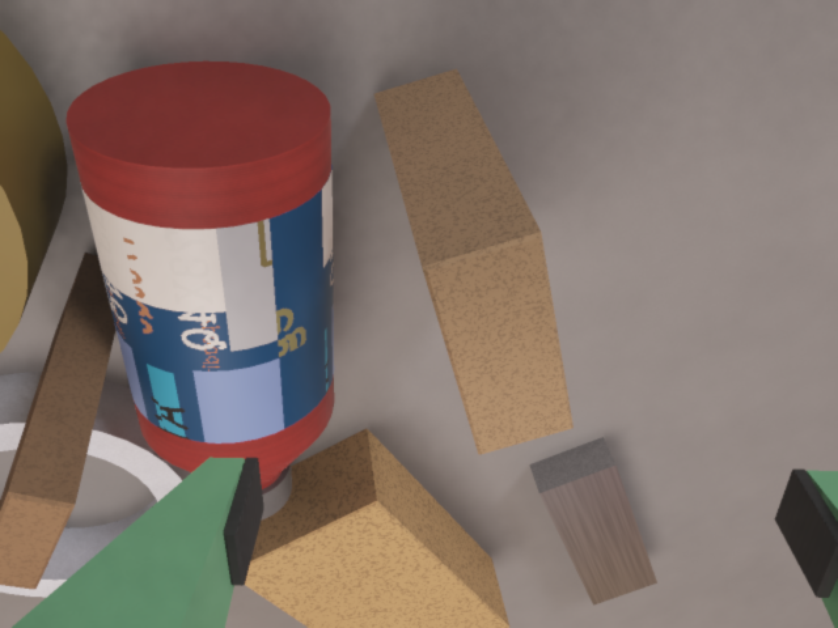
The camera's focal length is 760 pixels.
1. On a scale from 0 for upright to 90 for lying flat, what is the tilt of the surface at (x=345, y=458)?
0 deg.
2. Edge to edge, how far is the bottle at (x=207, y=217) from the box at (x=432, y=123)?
14 millimetres.
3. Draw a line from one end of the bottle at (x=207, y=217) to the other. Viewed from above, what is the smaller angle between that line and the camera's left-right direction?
86 deg.
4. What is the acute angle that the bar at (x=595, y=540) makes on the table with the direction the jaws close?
67 deg.
